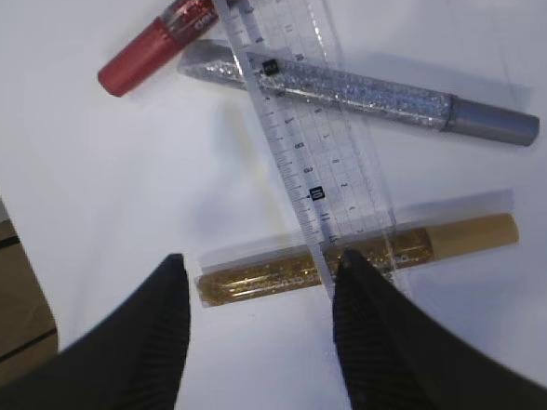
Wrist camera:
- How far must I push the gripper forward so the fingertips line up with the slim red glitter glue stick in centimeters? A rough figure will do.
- The slim red glitter glue stick: 7 cm.
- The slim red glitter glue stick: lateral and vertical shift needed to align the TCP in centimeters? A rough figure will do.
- The offset is 2 cm to the left and 5 cm up.
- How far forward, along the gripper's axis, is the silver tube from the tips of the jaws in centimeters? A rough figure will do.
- Approx. 6 cm.
